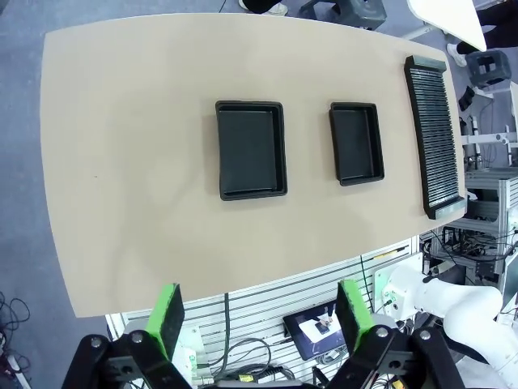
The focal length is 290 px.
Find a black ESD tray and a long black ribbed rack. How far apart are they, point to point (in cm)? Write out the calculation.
Black ESD tray: at (251, 126), depth ≈ 58.0 cm
Long black ribbed rack: at (443, 200), depth ≈ 77.4 cm
Offset in the image plane ≈ 60.8 cm
Depth offset = 77.4 − 58.0 = 19.4 cm
Total distance = √(offset in the image plane² + depth offset²) = √(60.8² + 19.4²) = 63.8 cm
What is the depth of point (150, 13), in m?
1.245
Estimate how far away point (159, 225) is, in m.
0.534
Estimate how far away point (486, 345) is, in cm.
48.5
